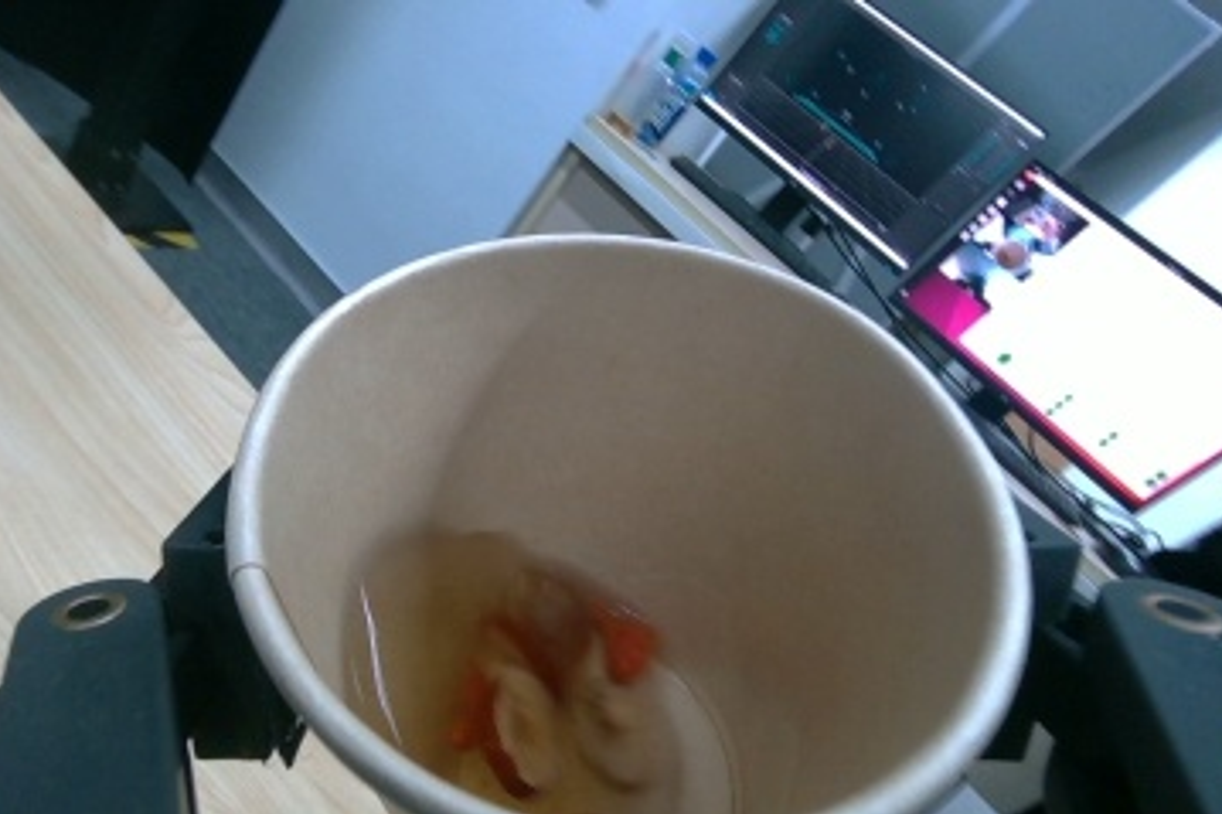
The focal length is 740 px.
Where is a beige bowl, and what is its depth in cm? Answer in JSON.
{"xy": [614, 400], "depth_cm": 11.7}
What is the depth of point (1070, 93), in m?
1.604
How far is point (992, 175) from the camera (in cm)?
141.5
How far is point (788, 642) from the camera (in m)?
0.101
